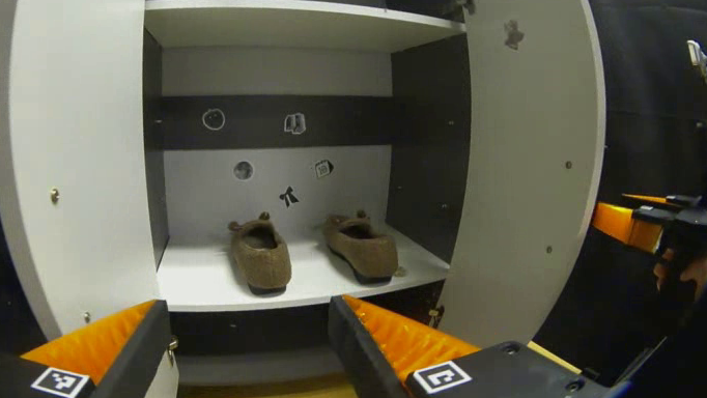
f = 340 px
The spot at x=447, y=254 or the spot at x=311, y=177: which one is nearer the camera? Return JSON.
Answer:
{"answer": "spot at x=447, y=254"}
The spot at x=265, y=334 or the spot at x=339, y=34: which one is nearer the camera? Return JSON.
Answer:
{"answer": "spot at x=339, y=34"}
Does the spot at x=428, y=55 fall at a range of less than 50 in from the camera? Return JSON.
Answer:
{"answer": true}
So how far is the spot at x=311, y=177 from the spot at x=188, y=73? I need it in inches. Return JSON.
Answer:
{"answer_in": 14.3}
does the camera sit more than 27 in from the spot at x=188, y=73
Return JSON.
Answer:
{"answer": false}
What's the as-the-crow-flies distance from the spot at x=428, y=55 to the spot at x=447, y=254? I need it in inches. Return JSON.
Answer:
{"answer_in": 16.4}
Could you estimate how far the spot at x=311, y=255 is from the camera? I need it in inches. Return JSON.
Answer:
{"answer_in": 24.9}
